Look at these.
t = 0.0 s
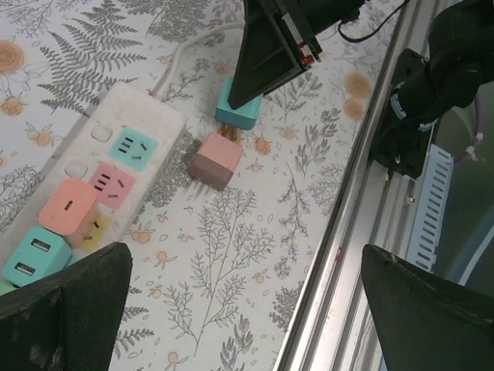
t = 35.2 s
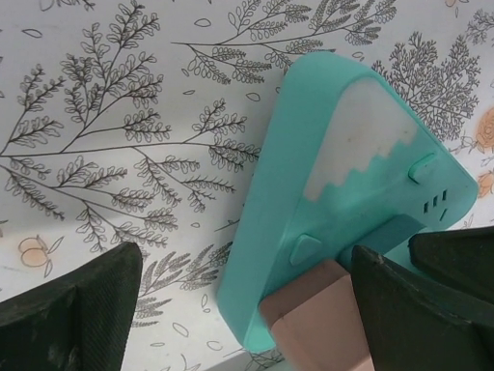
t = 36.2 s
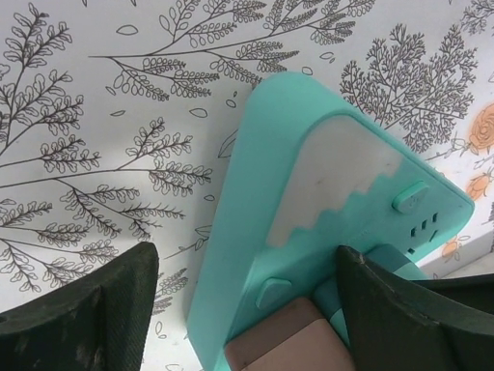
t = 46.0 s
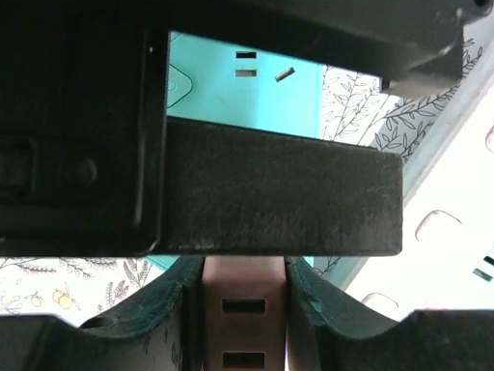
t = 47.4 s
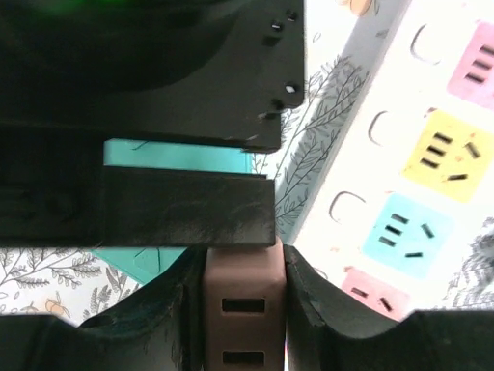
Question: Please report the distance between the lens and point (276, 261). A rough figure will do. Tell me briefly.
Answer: Close to 5 inches.

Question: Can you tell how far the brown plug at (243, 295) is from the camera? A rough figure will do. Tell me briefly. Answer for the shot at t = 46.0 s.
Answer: Its depth is about 4 inches.

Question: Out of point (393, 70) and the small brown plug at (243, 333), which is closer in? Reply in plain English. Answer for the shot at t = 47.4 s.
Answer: The small brown plug at (243, 333), by the look of it.

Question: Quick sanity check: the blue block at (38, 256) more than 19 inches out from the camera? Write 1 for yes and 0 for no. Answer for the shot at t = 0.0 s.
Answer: 0

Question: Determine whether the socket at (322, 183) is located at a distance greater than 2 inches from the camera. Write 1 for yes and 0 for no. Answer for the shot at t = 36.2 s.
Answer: 1

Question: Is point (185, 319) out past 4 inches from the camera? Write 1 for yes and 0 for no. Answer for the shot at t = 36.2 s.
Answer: 1

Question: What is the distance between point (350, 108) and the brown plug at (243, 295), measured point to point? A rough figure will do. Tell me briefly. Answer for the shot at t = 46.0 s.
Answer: Approximately 4 inches.

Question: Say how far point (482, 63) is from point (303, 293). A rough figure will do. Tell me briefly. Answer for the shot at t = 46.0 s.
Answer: 5 inches

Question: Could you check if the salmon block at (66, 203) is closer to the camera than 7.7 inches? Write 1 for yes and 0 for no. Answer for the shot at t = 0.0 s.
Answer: 0

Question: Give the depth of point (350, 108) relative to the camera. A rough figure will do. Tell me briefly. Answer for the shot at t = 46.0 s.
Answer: It's about 7 inches away.

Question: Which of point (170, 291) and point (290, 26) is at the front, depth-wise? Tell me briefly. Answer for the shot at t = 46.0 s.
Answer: Point (290, 26), it seems.

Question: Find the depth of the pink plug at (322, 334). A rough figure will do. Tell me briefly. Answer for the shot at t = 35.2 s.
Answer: The depth is 5 inches.

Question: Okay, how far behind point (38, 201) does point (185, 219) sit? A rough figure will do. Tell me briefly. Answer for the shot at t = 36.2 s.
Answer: Something like 1 inch.

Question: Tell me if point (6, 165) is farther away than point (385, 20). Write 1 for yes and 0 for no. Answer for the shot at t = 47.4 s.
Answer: 0

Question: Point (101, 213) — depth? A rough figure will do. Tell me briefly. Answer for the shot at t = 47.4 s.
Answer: Estimated at 4 inches.

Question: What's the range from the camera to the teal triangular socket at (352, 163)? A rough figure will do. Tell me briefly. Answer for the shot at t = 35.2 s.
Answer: It's 6 inches away.

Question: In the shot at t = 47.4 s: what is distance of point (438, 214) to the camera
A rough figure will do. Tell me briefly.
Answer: About 7 inches.

